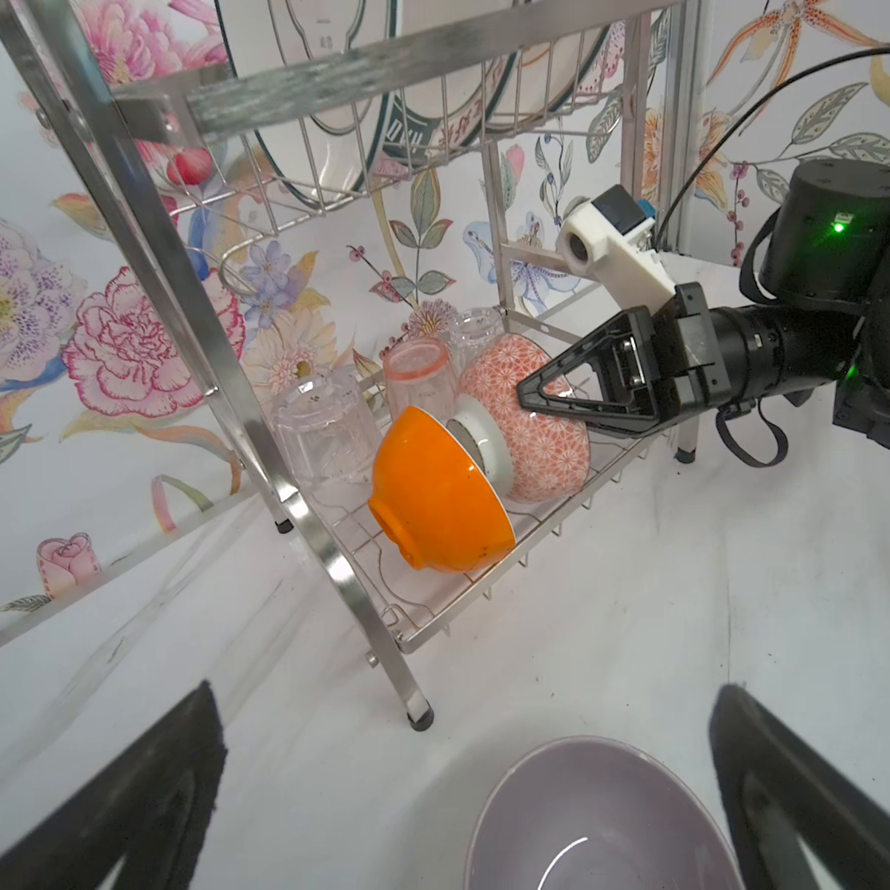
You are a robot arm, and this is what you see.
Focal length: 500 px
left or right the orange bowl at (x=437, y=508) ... left
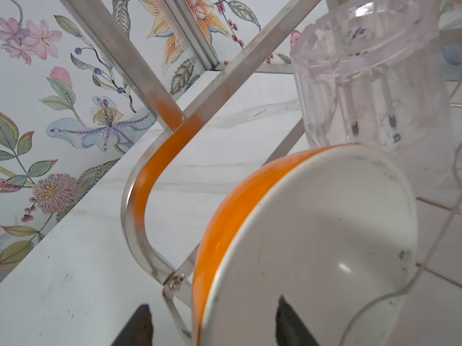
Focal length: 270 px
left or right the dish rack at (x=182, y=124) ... left
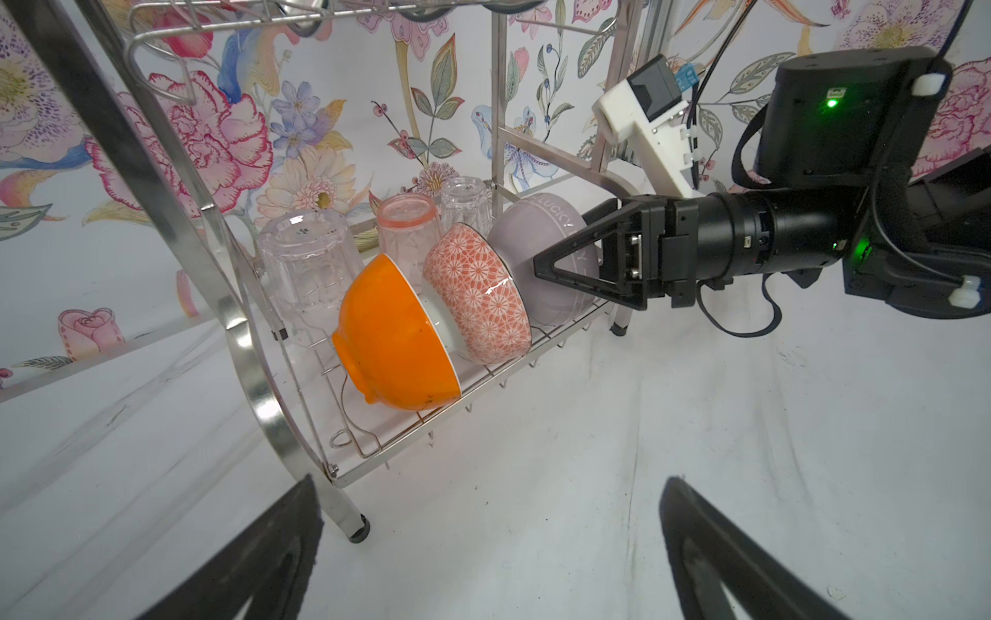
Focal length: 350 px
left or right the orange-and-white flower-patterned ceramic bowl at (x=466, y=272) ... left
